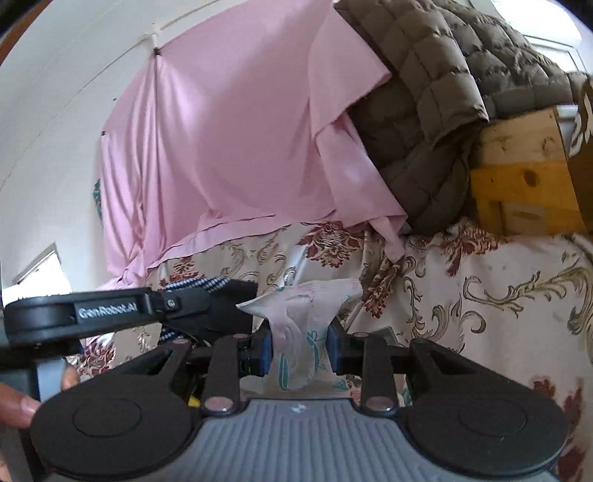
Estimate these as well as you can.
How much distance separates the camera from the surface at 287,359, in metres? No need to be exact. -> I'd estimate 0.13 metres.
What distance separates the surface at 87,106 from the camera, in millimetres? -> Maybe 953 millimetres.
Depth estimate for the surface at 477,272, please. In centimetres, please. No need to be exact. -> Close to 26 centimetres.
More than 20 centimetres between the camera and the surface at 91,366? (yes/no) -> Yes.
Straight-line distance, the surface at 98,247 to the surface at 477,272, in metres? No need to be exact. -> 1.48 metres
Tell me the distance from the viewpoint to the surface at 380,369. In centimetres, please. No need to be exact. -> The surface at 380,369 sits about 7 centimetres away.
